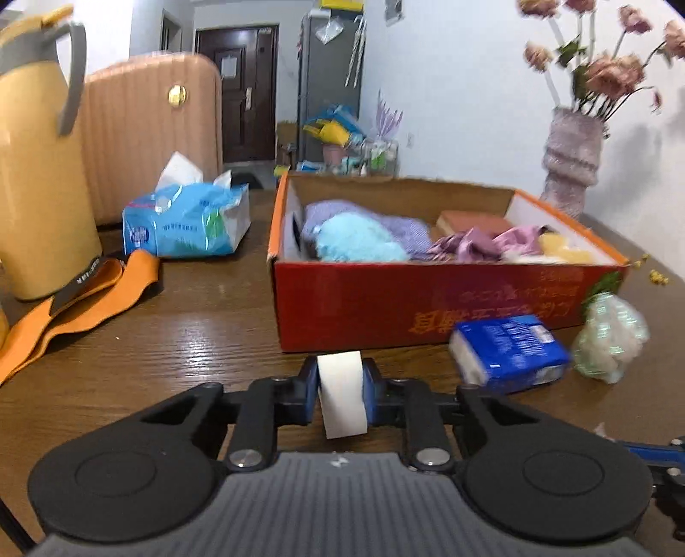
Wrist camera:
Looking through the camera, the surface at 171,46 is about 255.8 cm away.
From the lens, the surface at 463,394 is about 9.0 cm away.
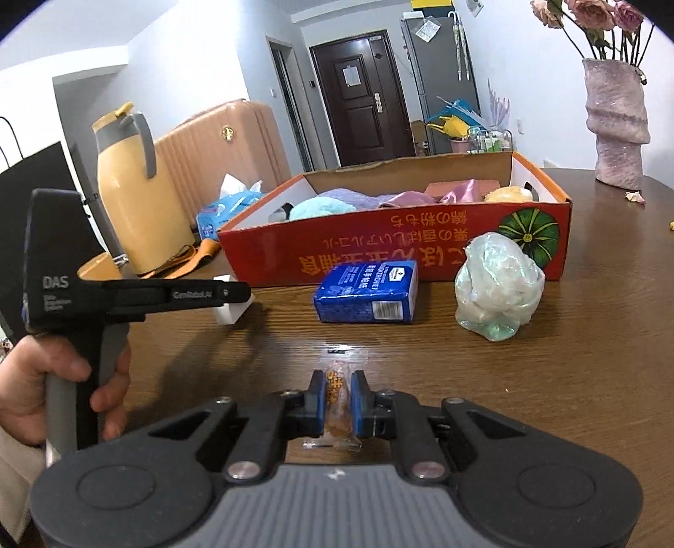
Looking through the camera, the surface at 311,45 is about 347.9 cm away.
From the lens, the surface at 404,388 is about 18.0 cm away.
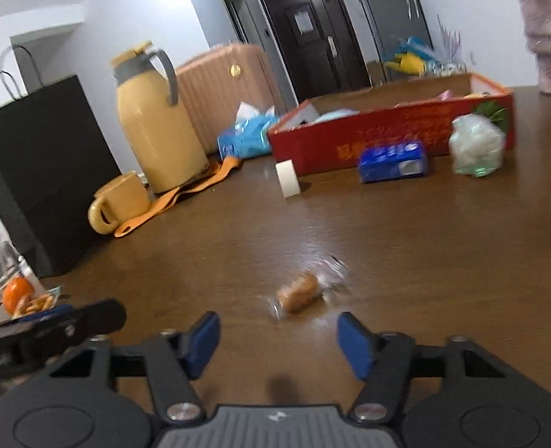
Looking through the camera, the surface at 427,176 is about 31.9 cm away.
From the lens, the surface at 281,302 is about 21.4 cm away.
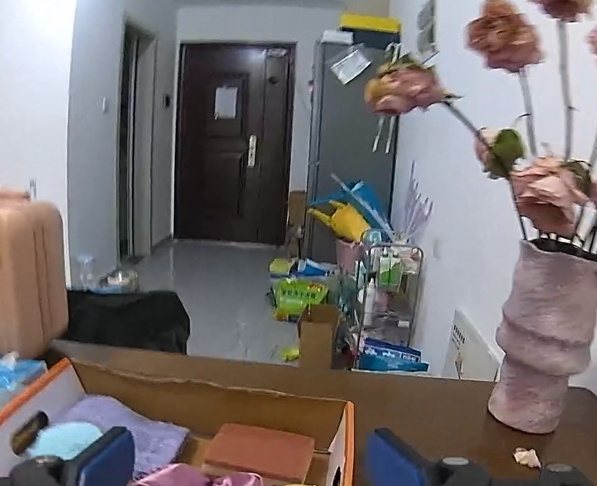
Looking through the camera, the surface at 33,72 is about 250.7 cm away.
From the lens, the surface at 43,291 is about 60.8 cm away.
